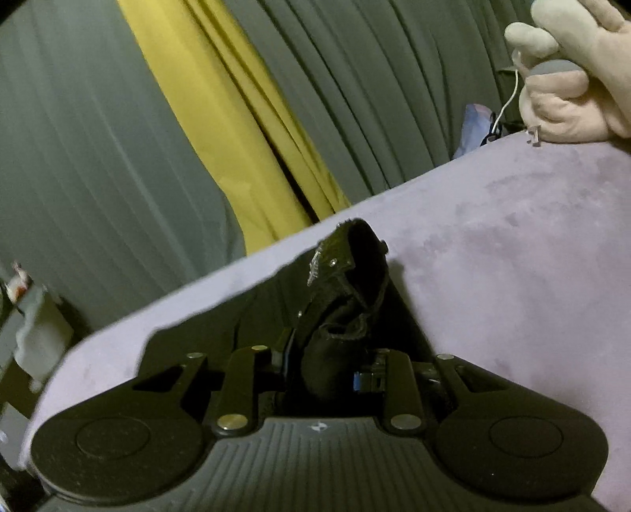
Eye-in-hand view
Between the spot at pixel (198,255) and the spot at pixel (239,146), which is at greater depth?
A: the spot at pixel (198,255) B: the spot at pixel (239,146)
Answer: A
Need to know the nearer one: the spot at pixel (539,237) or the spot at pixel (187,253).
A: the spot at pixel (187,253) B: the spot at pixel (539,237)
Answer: B
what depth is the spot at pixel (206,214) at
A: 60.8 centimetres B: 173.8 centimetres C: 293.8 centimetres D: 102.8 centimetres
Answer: D
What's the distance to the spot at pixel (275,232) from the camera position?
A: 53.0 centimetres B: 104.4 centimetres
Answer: B
